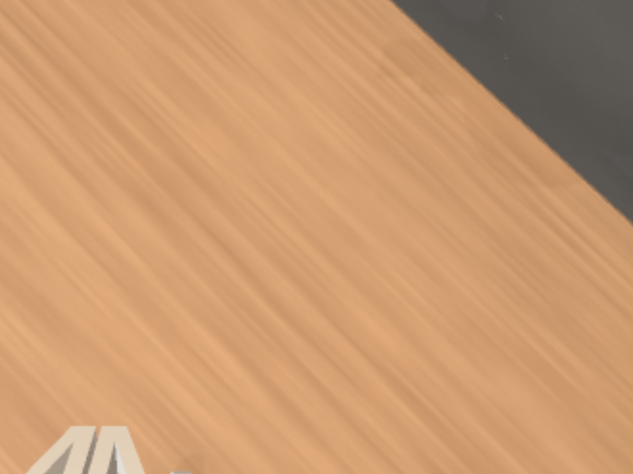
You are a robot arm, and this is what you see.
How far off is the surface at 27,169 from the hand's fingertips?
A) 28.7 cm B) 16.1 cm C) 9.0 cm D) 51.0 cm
B
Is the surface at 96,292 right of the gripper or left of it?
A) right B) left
B
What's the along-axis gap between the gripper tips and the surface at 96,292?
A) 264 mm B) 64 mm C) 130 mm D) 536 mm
C
